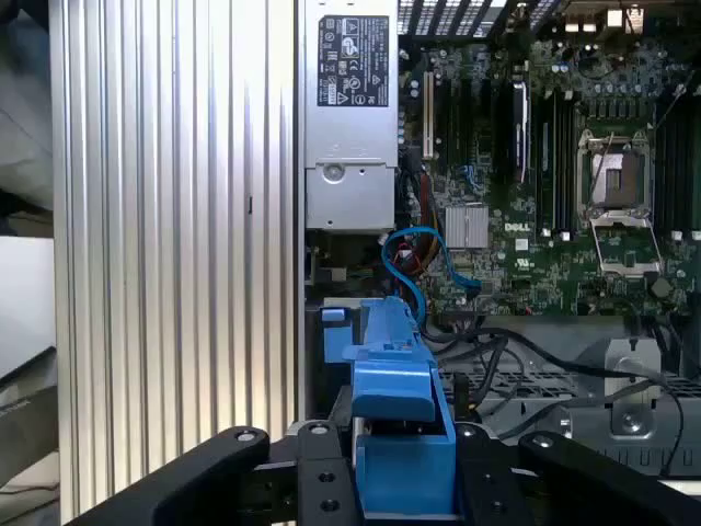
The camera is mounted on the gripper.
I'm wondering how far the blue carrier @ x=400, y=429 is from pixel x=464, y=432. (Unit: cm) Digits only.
1.9
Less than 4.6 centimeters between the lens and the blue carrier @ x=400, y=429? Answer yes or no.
No
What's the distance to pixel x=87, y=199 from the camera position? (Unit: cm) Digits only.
47.2
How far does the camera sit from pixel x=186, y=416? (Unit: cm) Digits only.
47.6
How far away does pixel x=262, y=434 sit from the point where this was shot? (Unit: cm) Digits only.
11.2
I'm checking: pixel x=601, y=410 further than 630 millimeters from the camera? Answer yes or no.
No
